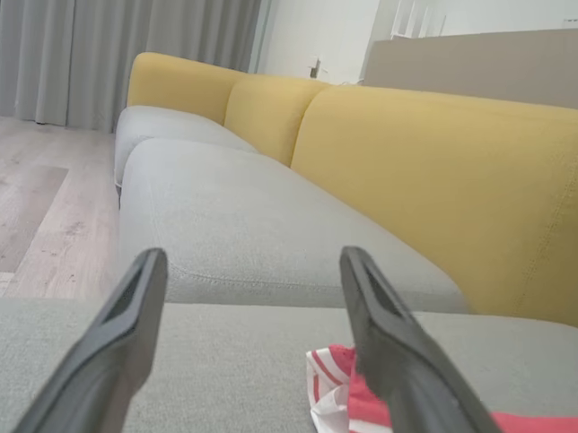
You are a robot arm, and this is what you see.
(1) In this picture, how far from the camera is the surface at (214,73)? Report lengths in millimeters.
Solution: 2643 mm.
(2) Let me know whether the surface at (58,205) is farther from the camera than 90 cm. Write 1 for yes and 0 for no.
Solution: 1
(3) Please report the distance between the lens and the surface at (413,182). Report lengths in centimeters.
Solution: 103.5 cm.
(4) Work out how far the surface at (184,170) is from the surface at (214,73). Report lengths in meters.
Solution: 1.781 m.
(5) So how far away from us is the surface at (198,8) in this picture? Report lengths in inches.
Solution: 127.7 in.
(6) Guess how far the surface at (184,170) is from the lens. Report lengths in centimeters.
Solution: 104.4 cm.
